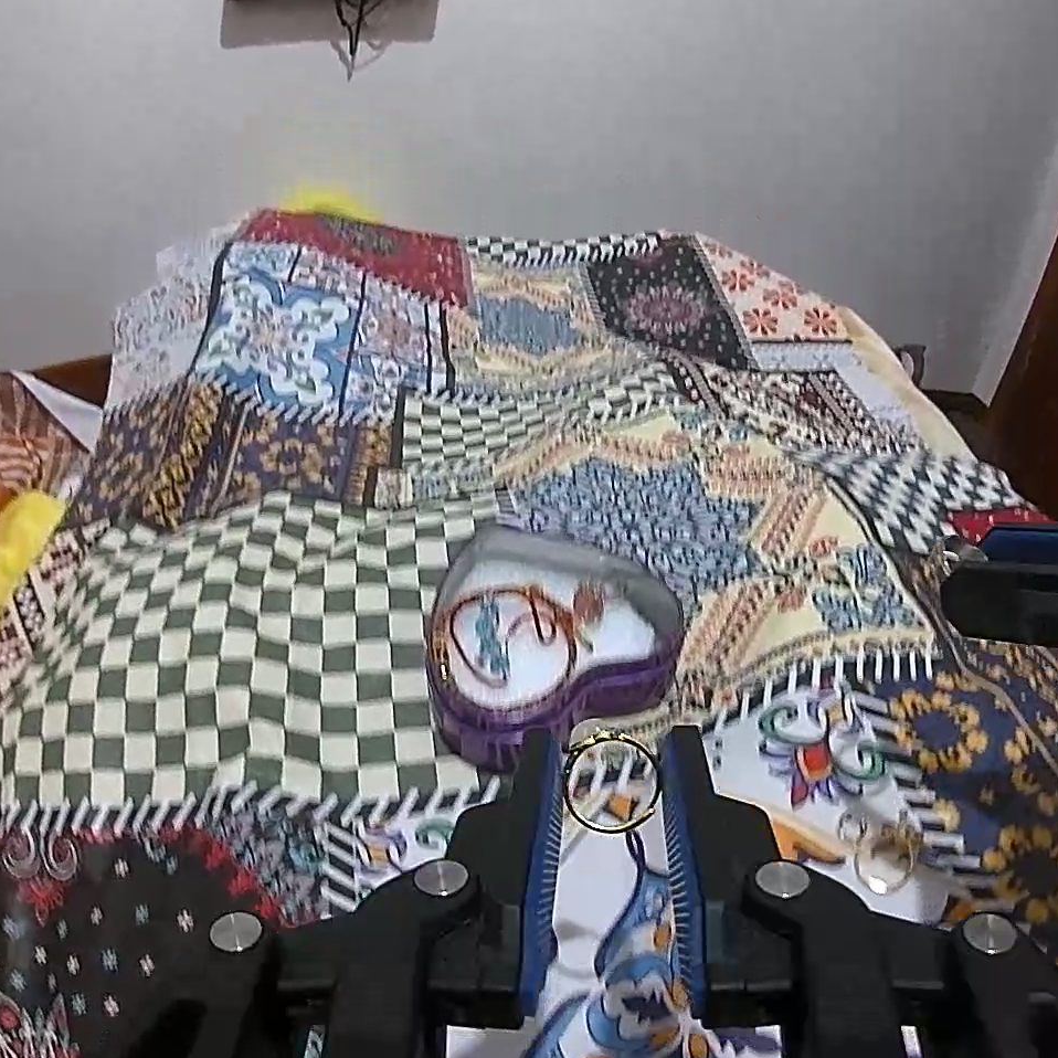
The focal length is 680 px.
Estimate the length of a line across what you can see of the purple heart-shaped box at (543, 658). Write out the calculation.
Physical size ≈ 9.4 cm
Opposite edges: (427, 626), (664, 693)
Apparent size = √((664 − 427)² + (693 − 626)²) = 246 px
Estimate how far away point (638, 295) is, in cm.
71.3
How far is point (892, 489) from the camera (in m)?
0.38
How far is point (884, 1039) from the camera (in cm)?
5.2
